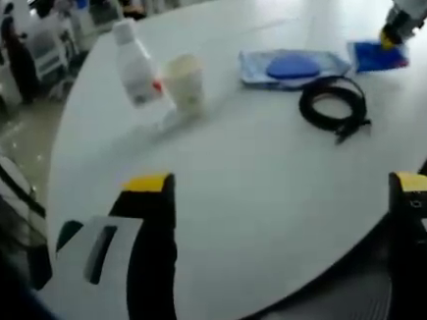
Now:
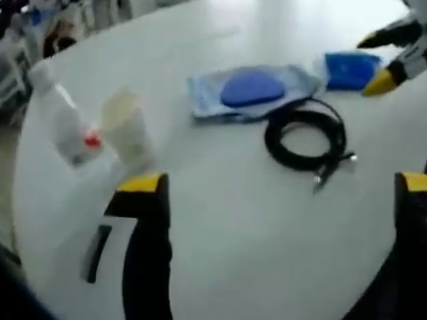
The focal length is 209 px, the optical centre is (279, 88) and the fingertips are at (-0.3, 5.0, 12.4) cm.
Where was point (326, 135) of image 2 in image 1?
[349, 105]
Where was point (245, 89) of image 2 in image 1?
[287, 67]
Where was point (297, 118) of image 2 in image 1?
[328, 91]
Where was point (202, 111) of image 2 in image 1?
[250, 78]
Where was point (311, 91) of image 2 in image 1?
[342, 72]
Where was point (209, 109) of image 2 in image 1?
[256, 78]
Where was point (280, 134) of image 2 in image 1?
[312, 101]
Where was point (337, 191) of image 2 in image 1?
[354, 150]
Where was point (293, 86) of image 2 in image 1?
[327, 67]
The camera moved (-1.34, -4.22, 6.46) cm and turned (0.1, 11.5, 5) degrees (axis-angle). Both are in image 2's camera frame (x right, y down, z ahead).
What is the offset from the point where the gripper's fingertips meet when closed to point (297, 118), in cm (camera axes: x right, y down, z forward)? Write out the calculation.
In image 1: (328, 91)
Lens distortion: small
With the camera's turn undone = (328, 91) rotated by (-0.1, -11.5, -5) degrees = (285, 89)
Parallax in y = 89 - 118 = -29 px
Pixels from centre = 89 - 88 = 1 px
Depth = (focal length * move down - pixels from centre * move ahead) / parallax = (209 * (-4.22) - 1 * 6.46) / (-29) = (-881.98 - 6.46) / (-29) = -888.44 / (-29) = 30.6 cm
Right of the camera = (x - centre x) * depth / focal length = (297 - 279) * 30.6 / 209 = 2.6 cm
Down from the camera = (y - centre y) * depth / focal length = (118 - 88) * 30.6 / 209 = 4.4 cm
Offset = (right, down, depth) - fingertips = (2.6, 4.4, 30.6) - (-0.3, 5.0, 12.4) = (2.9, -0.6, 18.2) cm
Between the fingers? no
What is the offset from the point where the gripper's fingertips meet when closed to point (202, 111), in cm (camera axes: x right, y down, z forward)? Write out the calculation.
In image 1: (250, 78)
Lens distortion: small
With the camera's turn undone = (250, 78) rotated by (-0.1, -11.5, -5) degrees = (205, 82)
Parallax in y = 82 - 111 = -29 px
Pixels from centre = 82 - 88 = -6 px
Depth = (focal length * move down - pixels from centre * move ahead) / parallax = (209 * (-4.22) - (-6) * 6.46) / (-29) = (-881.98 - (-38.76)) / (-29) = -843.22 / (-29) = 29.1 cm
Right of the camera ≈ -11.3 cm
Down from the camera ≈ 3.3 cm
Offset = (right, down, depth) - fingertips = (-11.3, 3.3, 29.1) - (-0.3, 5.0, 12.4) = (-11.0, -1.7, 16.7) cm
Between the fingers? no
